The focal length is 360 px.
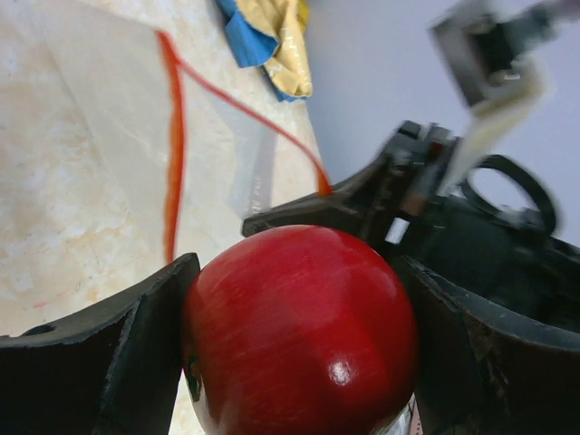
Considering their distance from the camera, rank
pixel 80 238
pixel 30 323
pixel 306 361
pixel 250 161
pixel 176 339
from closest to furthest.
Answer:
1. pixel 306 361
2. pixel 176 339
3. pixel 30 323
4. pixel 80 238
5. pixel 250 161

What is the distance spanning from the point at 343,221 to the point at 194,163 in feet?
0.988

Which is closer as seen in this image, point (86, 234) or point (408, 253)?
point (408, 253)

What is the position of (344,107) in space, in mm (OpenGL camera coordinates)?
(103, 228, -729)

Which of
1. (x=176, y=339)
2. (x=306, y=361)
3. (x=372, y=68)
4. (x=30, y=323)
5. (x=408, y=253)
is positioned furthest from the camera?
(x=372, y=68)

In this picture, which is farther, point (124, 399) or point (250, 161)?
point (250, 161)

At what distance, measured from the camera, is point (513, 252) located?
0.488 feet

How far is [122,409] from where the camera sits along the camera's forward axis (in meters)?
0.084

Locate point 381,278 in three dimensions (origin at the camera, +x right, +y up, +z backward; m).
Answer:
(0.025, -0.018, -0.103)

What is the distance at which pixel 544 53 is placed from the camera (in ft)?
1.750

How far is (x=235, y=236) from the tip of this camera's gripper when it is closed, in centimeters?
34.1

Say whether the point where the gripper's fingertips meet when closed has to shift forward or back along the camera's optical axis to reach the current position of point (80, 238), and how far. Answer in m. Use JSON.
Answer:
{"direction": "forward", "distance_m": 0.158}

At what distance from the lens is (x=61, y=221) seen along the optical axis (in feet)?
0.972

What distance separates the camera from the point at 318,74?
2.392ft

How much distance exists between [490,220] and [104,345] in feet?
0.505

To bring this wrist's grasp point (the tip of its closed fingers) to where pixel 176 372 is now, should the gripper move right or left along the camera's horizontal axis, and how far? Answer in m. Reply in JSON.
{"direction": "left", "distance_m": 0.042}

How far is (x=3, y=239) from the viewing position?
261 millimetres

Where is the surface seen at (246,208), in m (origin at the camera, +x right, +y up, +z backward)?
(-0.068, 0.013, -0.507)

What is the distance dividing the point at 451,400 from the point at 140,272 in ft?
1.068

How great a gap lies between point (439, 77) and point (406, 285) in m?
0.616

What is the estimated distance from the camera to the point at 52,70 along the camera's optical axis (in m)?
0.304

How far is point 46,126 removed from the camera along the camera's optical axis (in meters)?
0.296

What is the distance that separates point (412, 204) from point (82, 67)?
1.111 feet

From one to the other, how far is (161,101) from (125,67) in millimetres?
49

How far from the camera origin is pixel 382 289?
101 mm

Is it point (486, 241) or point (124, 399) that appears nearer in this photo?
point (124, 399)

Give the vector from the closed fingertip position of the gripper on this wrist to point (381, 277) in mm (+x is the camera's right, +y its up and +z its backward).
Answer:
(25, 2, 46)
